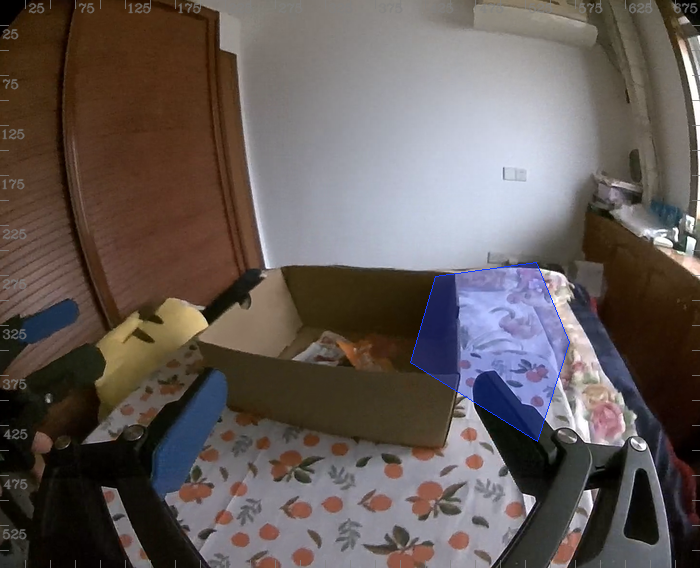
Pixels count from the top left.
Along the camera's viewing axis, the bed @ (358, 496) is 0.26 metres out.
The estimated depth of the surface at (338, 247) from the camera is 2.29 metres.
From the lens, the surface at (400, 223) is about 2.08 metres away.
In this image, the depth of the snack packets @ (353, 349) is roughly 0.42 metres.
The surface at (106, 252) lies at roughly 0.65 metres from the camera.
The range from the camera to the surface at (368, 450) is 0.31 metres.
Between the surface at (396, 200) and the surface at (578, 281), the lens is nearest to the surface at (578, 281).
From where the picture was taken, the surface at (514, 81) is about 1.40 metres away.
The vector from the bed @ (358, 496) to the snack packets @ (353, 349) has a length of 0.21 metres.
